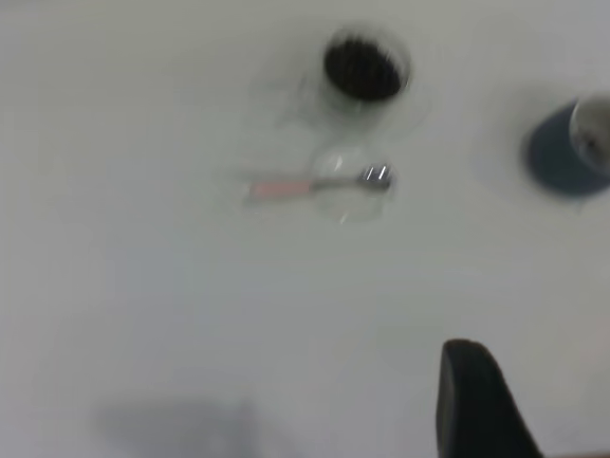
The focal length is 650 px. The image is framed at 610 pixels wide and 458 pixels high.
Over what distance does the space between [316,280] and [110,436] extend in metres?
0.220

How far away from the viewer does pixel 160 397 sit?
55.7cm

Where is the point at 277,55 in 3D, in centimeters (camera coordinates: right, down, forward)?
(-2.7, -17.4, 65.5)

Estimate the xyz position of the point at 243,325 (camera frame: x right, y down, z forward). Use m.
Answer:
(-0.055, 0.087, 0.582)

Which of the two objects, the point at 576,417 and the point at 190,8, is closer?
the point at 576,417

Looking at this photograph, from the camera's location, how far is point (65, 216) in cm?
58.7

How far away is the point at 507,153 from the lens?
2.165 feet

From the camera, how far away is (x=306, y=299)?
0.595 metres

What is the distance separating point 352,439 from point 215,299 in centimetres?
17.3

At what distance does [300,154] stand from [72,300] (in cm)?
24.7

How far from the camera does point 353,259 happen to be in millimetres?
610

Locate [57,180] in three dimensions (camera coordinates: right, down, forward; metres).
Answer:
(-0.223, -0.044, 0.594)

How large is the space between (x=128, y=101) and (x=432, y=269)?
0.331 metres

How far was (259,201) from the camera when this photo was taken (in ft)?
2.013

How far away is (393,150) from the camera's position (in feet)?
2.114

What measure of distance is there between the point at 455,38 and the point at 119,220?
0.390 meters

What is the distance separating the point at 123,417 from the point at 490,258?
366 millimetres

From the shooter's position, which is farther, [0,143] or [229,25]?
[229,25]

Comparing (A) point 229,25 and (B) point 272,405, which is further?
(A) point 229,25

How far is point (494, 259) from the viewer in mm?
628

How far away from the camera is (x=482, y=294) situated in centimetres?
61.7
